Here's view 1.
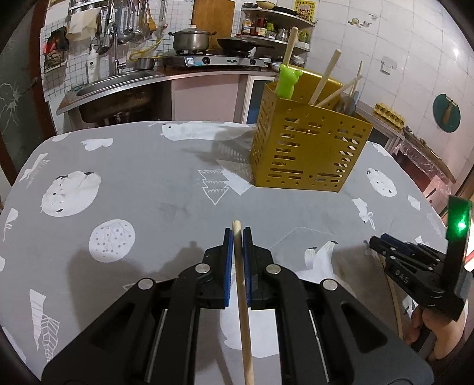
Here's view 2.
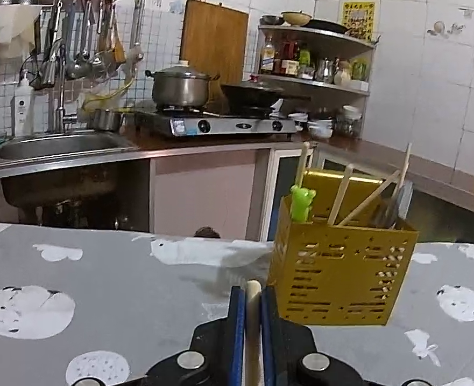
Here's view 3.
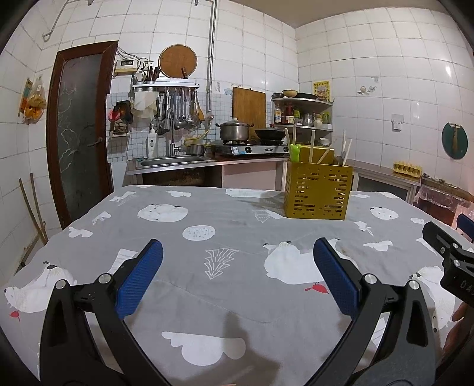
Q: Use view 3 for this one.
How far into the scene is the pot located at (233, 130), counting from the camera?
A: 1.421m
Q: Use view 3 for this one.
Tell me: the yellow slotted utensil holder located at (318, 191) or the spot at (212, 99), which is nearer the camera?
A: The yellow slotted utensil holder located at (318, 191)
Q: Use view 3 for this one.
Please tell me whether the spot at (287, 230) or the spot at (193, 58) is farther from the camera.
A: The spot at (193, 58)
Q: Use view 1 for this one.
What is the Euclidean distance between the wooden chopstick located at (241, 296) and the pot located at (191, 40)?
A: 1.286m
